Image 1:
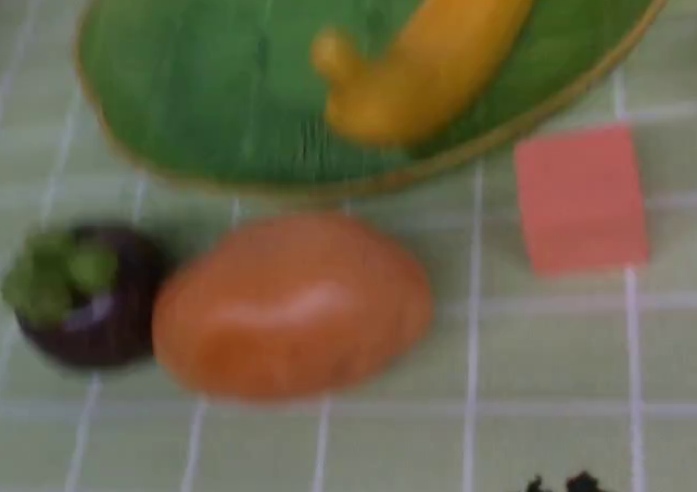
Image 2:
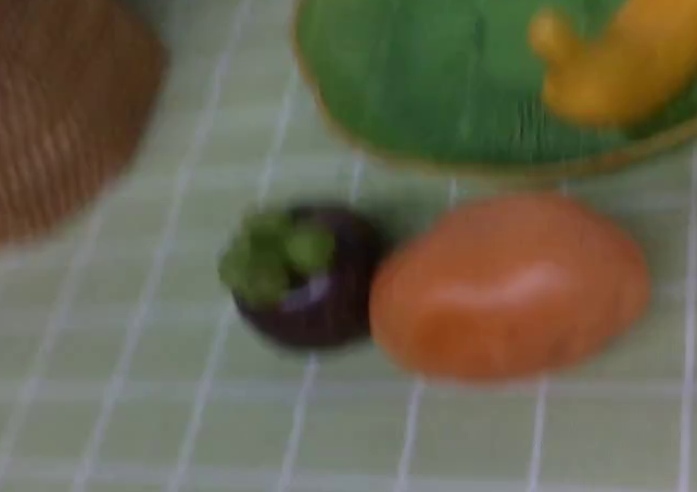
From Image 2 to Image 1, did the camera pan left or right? right
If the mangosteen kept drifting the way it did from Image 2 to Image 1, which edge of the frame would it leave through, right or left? left
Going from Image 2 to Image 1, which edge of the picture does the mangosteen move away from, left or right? right
